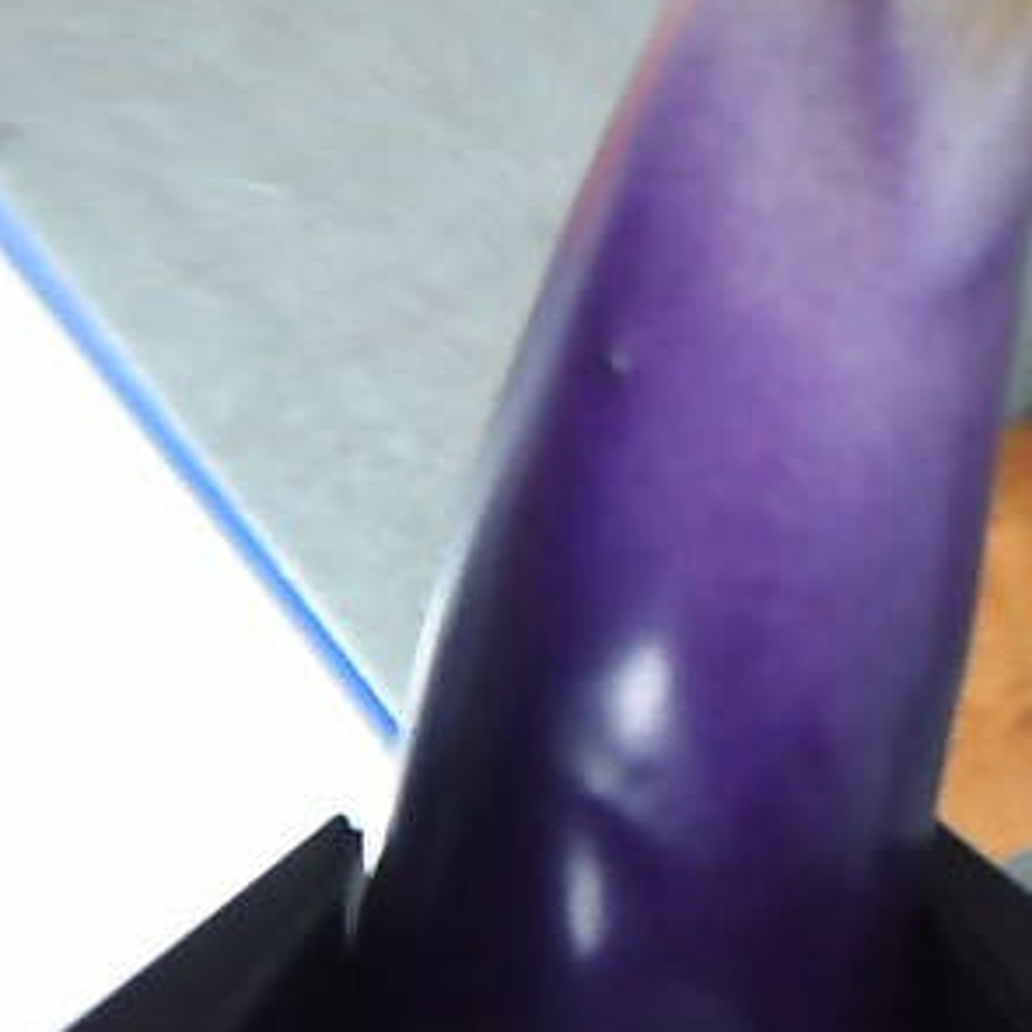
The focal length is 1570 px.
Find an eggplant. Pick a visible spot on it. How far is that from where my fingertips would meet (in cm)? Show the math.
Where the fingertips would meet: at (624, 860), depth ≈ 12.3 cm
Eggplant: at (641, 897), depth ≈ 8.7 cm
Forward = object depth - fingertip depth = 8.7 - 12.3 = -3.6 cm
Right of the fingertips ≈ 0.1 cm
Down from the fingertips ≈ -0.7 cm
Straight-line distance = sqrt(forward^2 + right^2 + down^2) = sqrt((-3.6)^2 + 0.1^2 + (-0.7)^2) = 3.7 cm
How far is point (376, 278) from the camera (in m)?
0.287
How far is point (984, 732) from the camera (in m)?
0.251
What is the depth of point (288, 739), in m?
0.305
